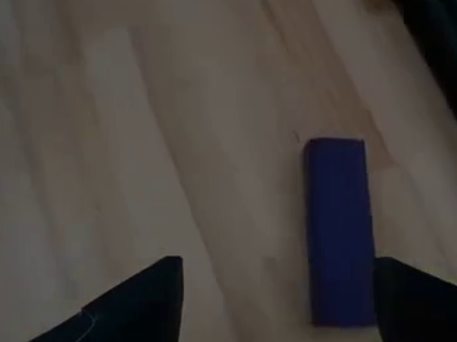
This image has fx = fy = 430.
What would you say the width of the purple block at (341, 230) is? -> The breadth of the purple block at (341, 230) is about 2.5 centimetres.
How long is the purple block at (341, 230) physically? -> The object referred to as the purple block at (341, 230) is roughly 7.6 centimetres long.
